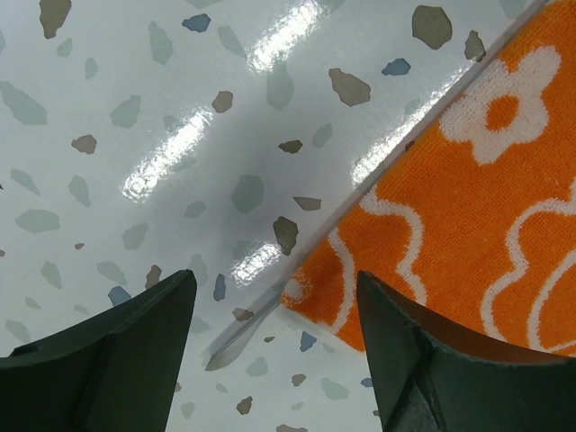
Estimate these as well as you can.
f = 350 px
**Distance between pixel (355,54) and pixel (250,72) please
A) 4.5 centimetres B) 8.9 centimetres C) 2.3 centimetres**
A

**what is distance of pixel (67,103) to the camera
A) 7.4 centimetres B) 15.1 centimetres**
B

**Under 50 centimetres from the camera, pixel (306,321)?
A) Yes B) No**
A

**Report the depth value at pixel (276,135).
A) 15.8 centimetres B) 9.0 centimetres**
A

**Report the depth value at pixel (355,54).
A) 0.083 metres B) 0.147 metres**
B

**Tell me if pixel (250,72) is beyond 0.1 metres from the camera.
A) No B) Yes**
B

